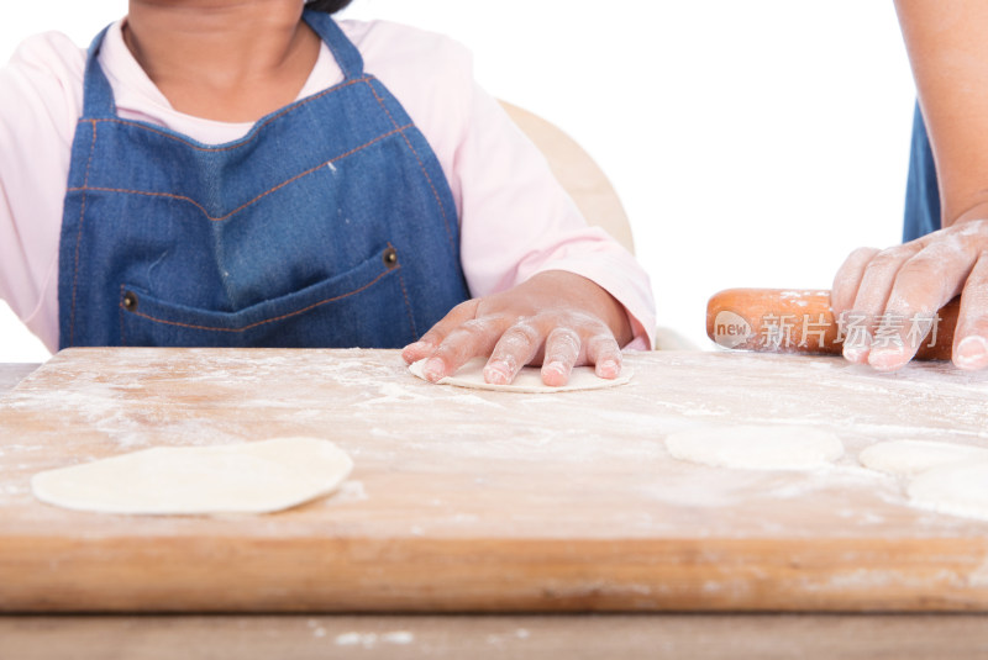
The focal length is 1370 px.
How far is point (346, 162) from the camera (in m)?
0.980
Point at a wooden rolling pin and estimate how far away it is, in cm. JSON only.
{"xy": [805, 323], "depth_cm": 83.2}
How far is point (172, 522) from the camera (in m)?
0.542
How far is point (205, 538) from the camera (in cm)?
53.3
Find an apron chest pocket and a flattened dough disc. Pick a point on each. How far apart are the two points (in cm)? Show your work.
Apron chest pocket: at (284, 315), depth ≈ 96.0 cm
Flattened dough disc: at (199, 478), depth ≈ 57.0 cm
Gap across the image ≈ 7.6 cm
Depth gap = 96.0 − 57.0 = 39.0 cm
Total distance = √(gap across the image² + depth gap²) = √(7.6² + 39.0²) = 39.7 cm
